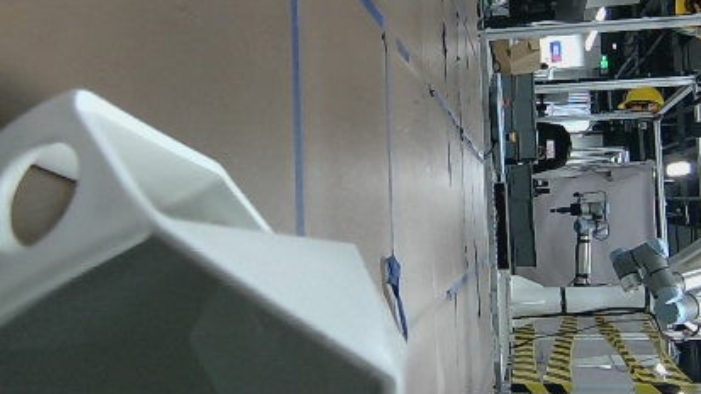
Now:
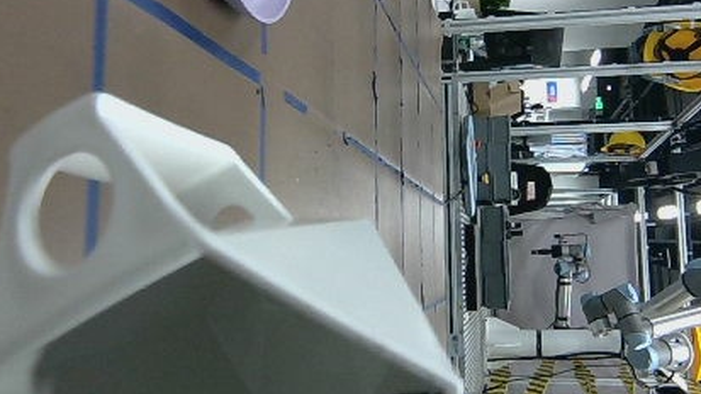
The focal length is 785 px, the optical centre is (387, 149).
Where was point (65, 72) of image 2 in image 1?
[274, 4]
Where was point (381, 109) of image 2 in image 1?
[448, 62]
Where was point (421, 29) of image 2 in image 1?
out of view
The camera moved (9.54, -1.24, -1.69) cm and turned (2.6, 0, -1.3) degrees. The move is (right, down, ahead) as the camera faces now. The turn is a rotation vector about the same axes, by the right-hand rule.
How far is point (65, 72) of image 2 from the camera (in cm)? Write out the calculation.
Match in image 1: (274, 4)
Lens distortion: small
Without the rotation = (274, 4) rotated by (-2.6, 0, 1.3) degrees = (278, 38)
Parallax in x = 278 - 65 = 213 px
Pixels from centre = 278 - 387 = -109 px
Depth = (focal length * move right - pixels from centre * move ahead) / parallax = (785 * 9.54 - (-109) * (-1.69)) / 213 = (7488.9 - 184.21) / 213 = 7304.69 / 213 = 34.3 cm
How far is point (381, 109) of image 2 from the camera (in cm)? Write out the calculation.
Match in image 1: (448, 62)
Lens distortion: small
Without the rotation = (448, 62) rotated by (-2.6, 0, 1.3) degrees = (449, 99)
Parallax in x = 449 - 381 = 68 px
Pixels from centre = 449 - 387 = 62 px
Depth = (focal length * move right - pixels from centre * move ahead) / parallax = (785 * 9.54 - 62 * (-1.69)) / 68 = (7488.9 - (-104.78)) / 68 = 7593.68 / 68 = 111.7 cm
